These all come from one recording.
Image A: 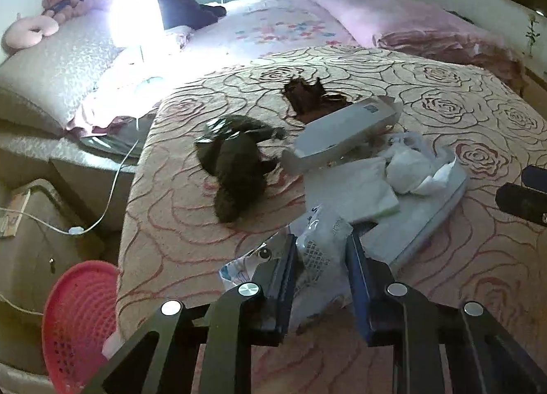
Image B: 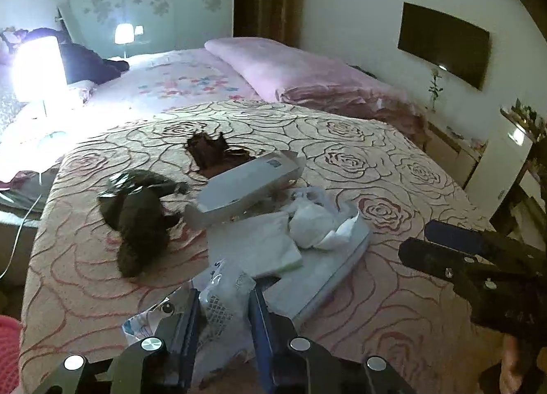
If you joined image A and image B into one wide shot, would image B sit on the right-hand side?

Yes

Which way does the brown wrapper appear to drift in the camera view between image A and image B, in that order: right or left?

Left

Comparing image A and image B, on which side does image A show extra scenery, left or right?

Left

